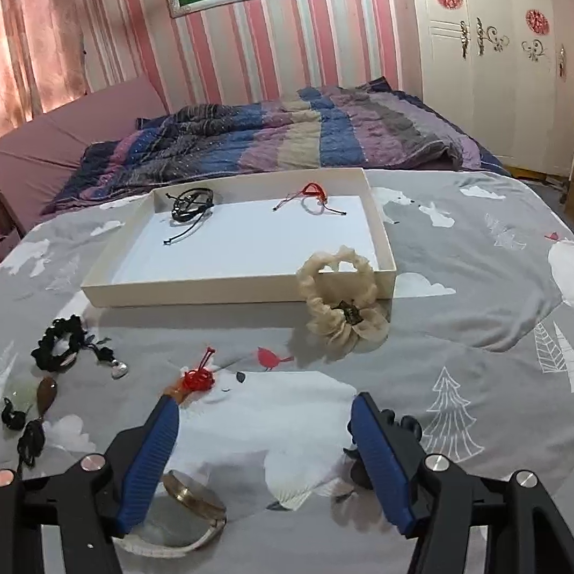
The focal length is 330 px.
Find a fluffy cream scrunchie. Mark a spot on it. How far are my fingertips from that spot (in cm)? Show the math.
Where the fingertips would meet: at (265, 401), depth ≈ 12.9 cm
Fluffy cream scrunchie: at (329, 322), depth ≈ 26.0 cm
Ahead = object depth − fingertip depth = 26.0 − 12.9 = 13.1 cm
Right of the fingertips ≈ 5.2 cm
Down from the fingertips ≈ -2.7 cm
Straight-line distance = √(ahead² + right² + down²) = √(13.1² + 5.2² + (-2.7)²) = 14.4 cm
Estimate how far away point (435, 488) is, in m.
0.065
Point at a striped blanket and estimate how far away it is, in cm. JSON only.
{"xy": [370, 125], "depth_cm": 131.2}
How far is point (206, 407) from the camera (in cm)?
24.3
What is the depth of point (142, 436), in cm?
8.9
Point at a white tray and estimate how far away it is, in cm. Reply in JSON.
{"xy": [245, 252], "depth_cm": 37.6}
